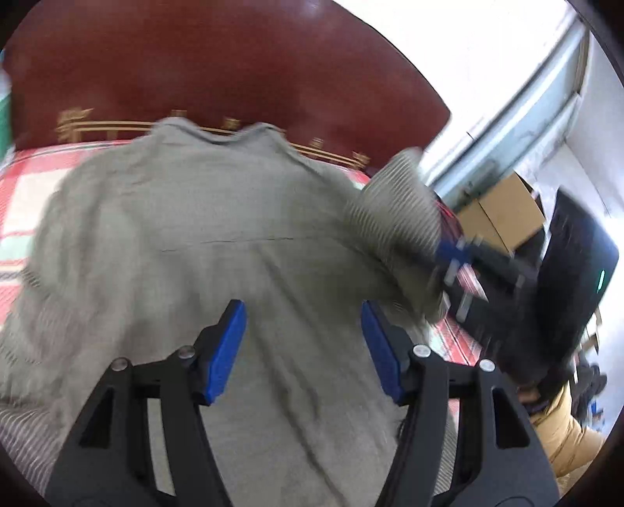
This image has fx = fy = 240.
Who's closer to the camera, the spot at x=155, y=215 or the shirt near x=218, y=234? spot at x=155, y=215
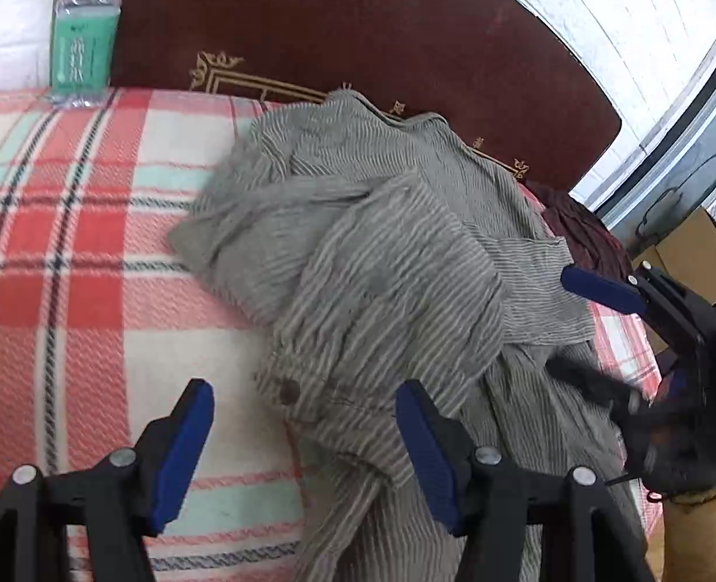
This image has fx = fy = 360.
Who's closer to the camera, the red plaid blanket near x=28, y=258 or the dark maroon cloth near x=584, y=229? red plaid blanket
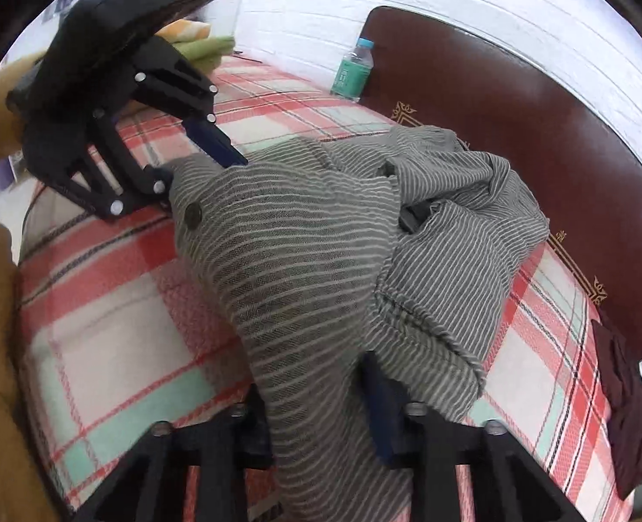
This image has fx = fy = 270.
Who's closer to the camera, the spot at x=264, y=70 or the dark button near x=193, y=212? dark button near x=193, y=212
